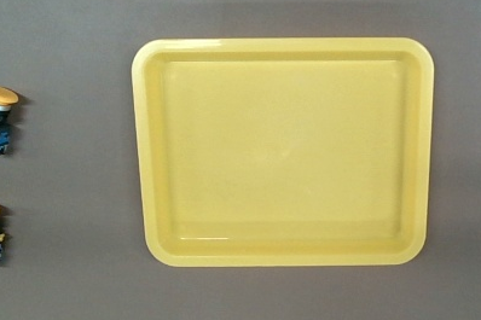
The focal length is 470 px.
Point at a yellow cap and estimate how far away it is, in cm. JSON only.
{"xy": [1, 96], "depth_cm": 52.1}
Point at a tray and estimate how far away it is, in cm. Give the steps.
Pixel: (283, 149)
Edges: (137, 153), (429, 150)
Span in pixels = √((429 - 137)² + (153 - 150)²) = 292 px
Real span ≈ 33.2 cm
Depth = focal length · real span / span in pixels = 470 · 33.2 / 292 = 53.4 cm
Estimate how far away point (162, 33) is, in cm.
53.1
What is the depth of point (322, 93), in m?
0.55
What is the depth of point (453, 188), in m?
0.57
